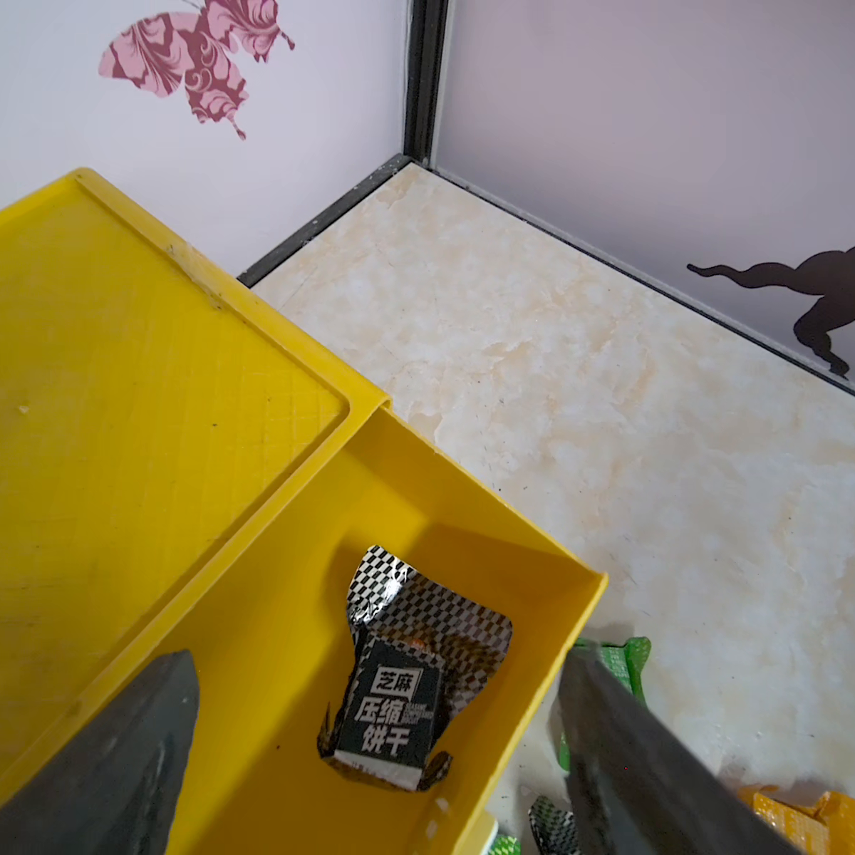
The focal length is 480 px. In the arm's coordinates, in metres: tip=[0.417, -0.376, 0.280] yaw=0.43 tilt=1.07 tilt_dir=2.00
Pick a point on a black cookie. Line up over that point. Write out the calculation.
Black cookie: at (392, 711)
Spot straight below the gripper: (368, 714)
Offset right in the image ≈ 0.008 m
Offset up in the image ≈ 0.001 m
Image right, in the arm's axes = (cos(yaw), sin(yaw)) = (cos(0.43), sin(0.43)) = (0.909, 0.417)
Image up, in the arm's axes = (-sin(yaw), cos(yaw)) = (-0.417, 0.909)
Move = offset right × image right + offset up × image up = 0.008 × (0.909, 0.417) + 0.001 × (-0.417, 0.909) = (0.007, 0.004) m
New position = tip + move = (0.417, -0.376) + (0.007, 0.004) = (0.424, -0.372) m
Length of the move = √(0.007² + 0.004²) = 0.008 m
Lined up before the move (within 0.02 m)? 0.008 < 0.02, so yes
